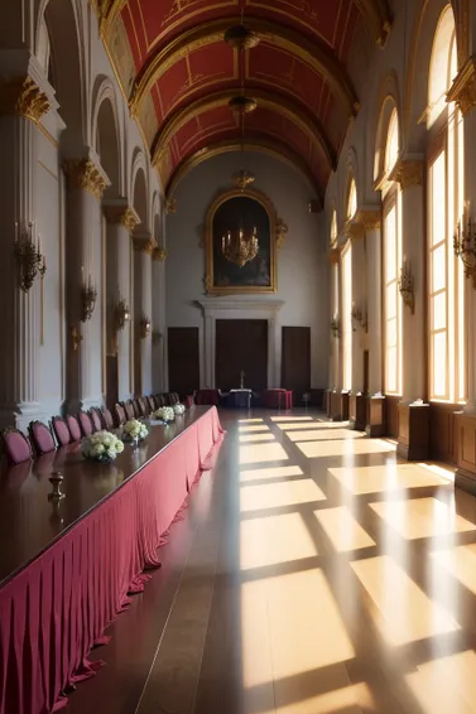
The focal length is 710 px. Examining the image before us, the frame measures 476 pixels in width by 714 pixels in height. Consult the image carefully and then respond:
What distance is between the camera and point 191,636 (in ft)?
12.7

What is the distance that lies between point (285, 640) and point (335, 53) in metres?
14.8

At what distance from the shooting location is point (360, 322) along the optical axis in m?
16.1

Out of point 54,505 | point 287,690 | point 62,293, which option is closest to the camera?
point 287,690

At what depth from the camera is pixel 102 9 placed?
38.6ft

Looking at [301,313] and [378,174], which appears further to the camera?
[301,313]

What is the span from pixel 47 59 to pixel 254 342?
47.0 feet

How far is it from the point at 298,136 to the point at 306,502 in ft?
57.4

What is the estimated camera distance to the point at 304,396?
79.6 ft

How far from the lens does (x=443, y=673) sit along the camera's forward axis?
338 centimetres

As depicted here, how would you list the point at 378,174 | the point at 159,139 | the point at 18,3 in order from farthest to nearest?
the point at 159,139
the point at 378,174
the point at 18,3

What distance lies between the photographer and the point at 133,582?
4.75 metres

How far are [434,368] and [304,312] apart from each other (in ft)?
44.9

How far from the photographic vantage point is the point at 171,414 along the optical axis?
9955 millimetres

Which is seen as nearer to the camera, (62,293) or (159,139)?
(62,293)

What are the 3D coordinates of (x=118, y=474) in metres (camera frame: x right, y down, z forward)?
(-0.82, 0.80, 4.89)

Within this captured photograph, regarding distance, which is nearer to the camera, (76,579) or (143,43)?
(76,579)

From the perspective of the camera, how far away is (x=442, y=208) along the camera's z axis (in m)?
10.9

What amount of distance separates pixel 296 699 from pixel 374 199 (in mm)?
13162

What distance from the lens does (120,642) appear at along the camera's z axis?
3.80 m

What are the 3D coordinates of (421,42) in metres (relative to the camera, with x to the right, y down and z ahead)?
(2.74, -4.71, 10.54)

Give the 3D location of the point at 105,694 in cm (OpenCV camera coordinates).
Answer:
(-58, 147, 317)

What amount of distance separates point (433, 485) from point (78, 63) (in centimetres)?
805
